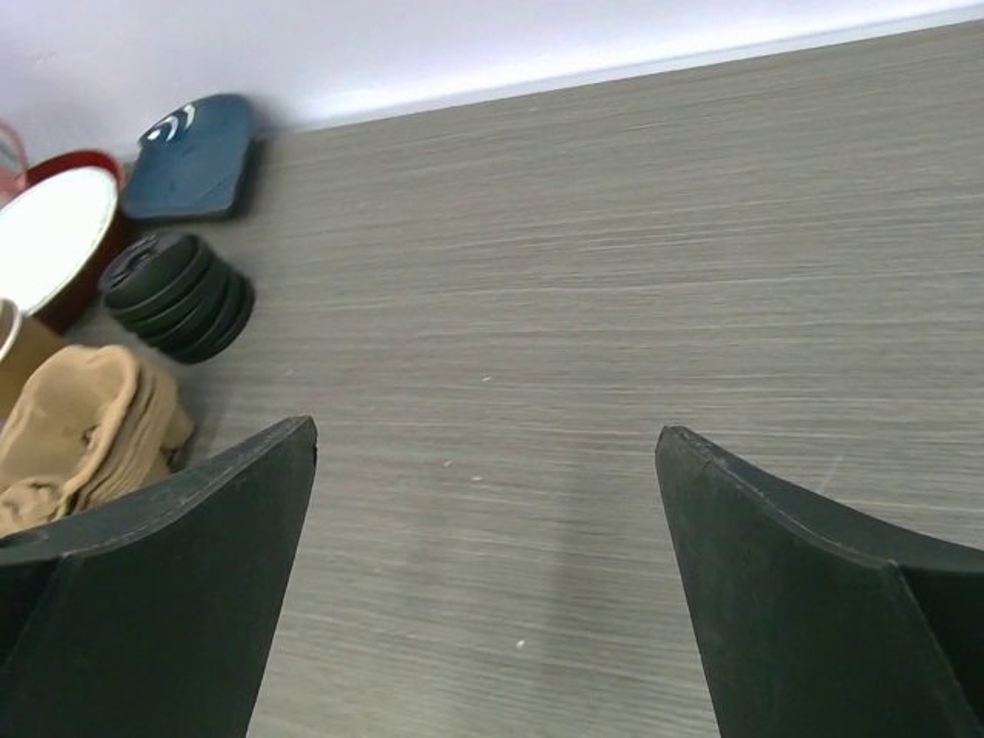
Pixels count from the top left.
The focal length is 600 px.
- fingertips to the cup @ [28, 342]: 44 cm
